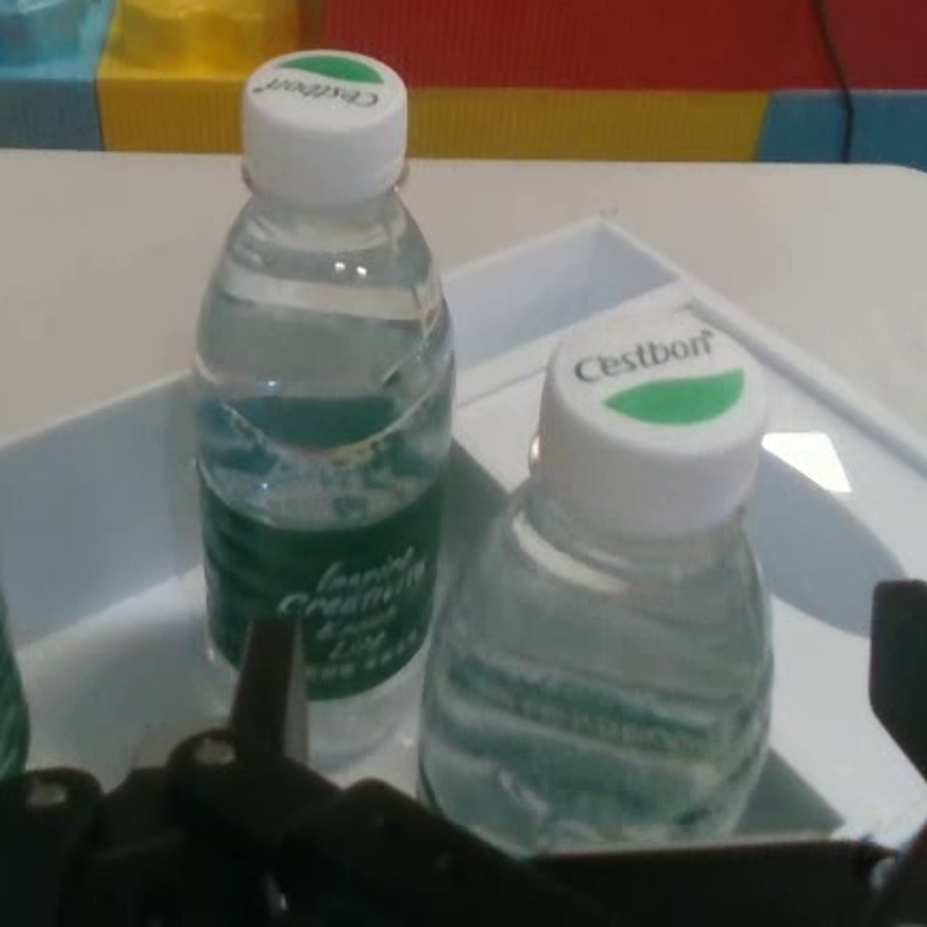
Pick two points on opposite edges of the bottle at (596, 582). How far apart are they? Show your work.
Real size ≈ 4.7 cm
Endpoints: (462, 576), (763, 590)
Size in the image = √((763 - 462)² + (590 - 576)²) = 301 px
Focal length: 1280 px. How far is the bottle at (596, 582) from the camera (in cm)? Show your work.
Depth = focal length × real size / size in the image = 1280 × 4.7 / 301 = 20.0 cm
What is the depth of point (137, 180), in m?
0.571
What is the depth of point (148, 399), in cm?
34.8
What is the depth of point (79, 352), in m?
0.480
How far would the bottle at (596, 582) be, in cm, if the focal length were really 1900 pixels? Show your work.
Depth = focal length × real size / size in the image = 1900 × 4.7 / 301 = 29.7 cm
